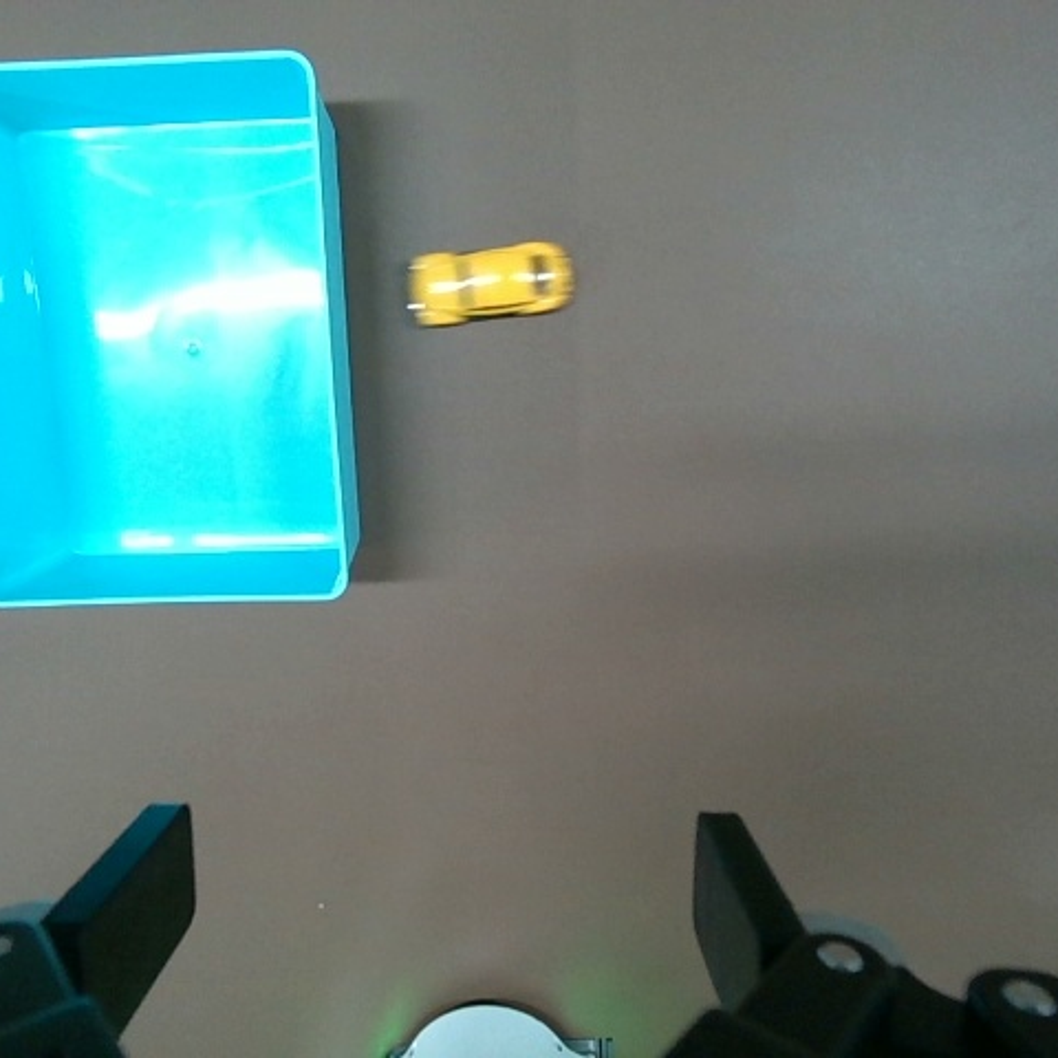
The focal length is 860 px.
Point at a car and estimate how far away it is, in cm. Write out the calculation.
Location: (490, 281)
Endpoints: (411, 293), (571, 273)
Apparent span = √((571 − 411)² + (293 − 273)²) = 161 px
Real span ≈ 11.0 cm
Depth = focal length × real span ÷ apparent span = 860 × 11.0 ÷ 161 = 58.8 cm
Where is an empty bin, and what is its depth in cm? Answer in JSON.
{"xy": [139, 400], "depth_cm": 62.1}
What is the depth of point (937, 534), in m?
0.63
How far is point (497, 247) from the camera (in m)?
0.59
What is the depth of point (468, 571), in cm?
64.3
